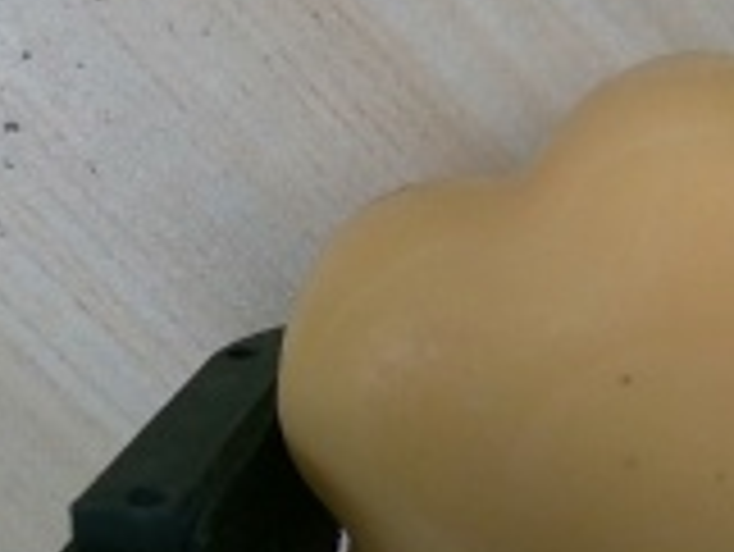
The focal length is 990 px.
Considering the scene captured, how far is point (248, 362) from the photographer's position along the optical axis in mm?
92

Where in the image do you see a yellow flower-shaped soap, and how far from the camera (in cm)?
(677, 444), 6.3 cm

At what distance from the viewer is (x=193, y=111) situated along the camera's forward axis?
0.110m

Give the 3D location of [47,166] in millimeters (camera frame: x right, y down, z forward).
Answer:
(-33, -11, 114)

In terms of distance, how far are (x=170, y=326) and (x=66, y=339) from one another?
0.012m

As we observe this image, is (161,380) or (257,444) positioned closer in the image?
(257,444)

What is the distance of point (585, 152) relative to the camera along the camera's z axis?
0.227 ft

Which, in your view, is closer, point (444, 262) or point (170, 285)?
point (444, 262)

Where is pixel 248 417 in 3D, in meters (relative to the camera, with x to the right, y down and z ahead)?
(-0.009, 0.011, 0.079)

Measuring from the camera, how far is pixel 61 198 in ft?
0.376

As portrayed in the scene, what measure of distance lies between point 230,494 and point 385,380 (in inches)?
0.53

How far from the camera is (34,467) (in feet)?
0.393

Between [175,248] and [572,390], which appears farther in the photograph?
[175,248]

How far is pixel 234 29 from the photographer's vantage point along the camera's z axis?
108 millimetres

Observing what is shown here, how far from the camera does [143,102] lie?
0.111 metres

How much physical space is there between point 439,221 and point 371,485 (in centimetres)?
2.0

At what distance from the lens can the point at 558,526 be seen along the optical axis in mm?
67
